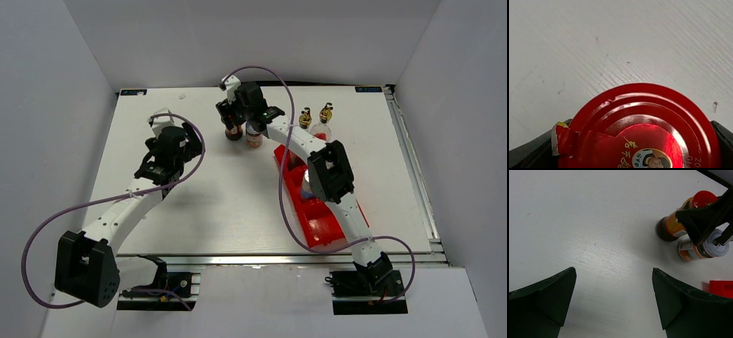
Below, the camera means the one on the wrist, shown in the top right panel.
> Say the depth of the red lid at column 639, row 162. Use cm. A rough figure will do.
It's about 10 centimeters away.
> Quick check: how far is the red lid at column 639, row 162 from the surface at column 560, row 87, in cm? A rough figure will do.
approx 16 centimeters
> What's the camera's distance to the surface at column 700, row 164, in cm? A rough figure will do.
Its depth is about 10 centimeters.
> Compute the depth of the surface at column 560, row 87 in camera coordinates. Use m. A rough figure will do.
0.25 meters, roughly.
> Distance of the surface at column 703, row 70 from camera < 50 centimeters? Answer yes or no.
Yes.
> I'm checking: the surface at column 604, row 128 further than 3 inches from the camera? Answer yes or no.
Yes.
